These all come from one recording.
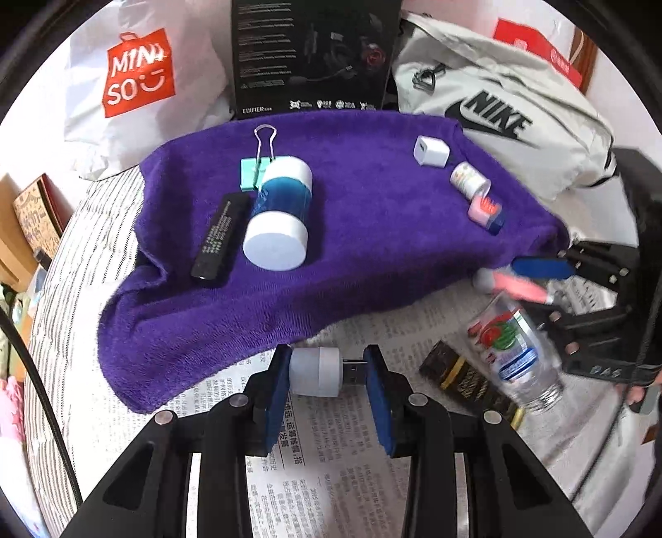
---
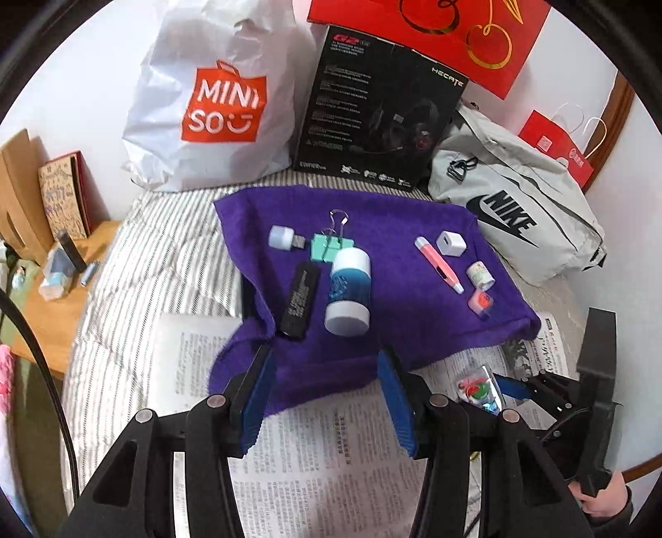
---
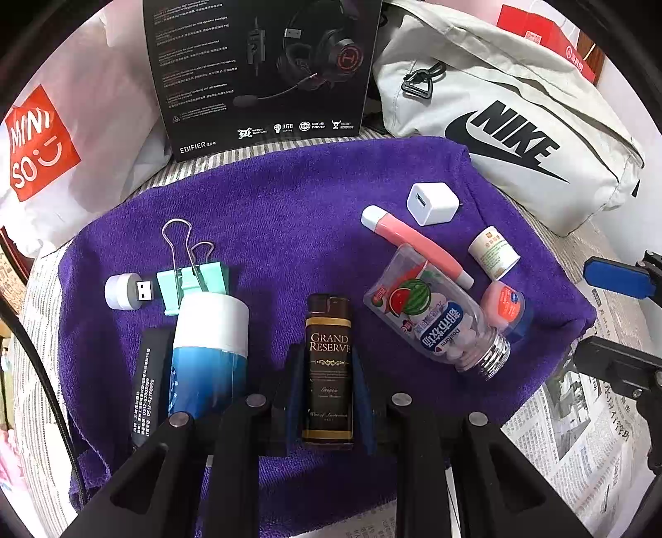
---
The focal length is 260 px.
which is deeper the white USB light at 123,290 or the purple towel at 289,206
The purple towel
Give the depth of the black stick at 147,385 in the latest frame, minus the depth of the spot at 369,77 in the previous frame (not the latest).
-13.8 cm
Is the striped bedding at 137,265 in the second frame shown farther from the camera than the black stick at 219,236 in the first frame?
Yes
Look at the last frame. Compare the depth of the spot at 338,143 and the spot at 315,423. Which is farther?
The spot at 338,143
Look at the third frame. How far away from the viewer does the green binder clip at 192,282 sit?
12.5 cm
